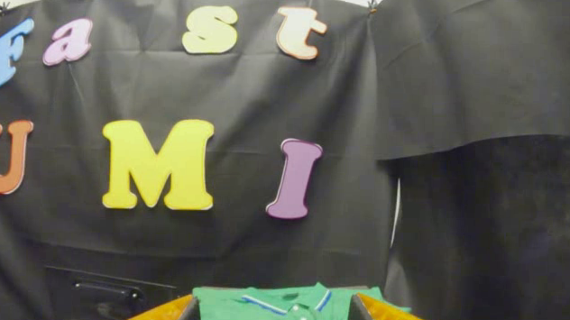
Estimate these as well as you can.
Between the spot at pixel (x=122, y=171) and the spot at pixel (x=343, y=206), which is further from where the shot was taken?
the spot at pixel (x=343, y=206)

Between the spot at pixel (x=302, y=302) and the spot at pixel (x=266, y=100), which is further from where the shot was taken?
the spot at pixel (x=266, y=100)

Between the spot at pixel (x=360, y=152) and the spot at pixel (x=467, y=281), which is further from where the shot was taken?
the spot at pixel (x=360, y=152)

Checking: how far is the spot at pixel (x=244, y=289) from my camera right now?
52.2 cm

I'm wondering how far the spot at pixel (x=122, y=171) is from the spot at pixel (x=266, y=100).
51.1 cm

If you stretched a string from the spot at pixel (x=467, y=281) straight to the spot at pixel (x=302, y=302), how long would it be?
44.1 cm

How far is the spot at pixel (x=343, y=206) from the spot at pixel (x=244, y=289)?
50.0 cm

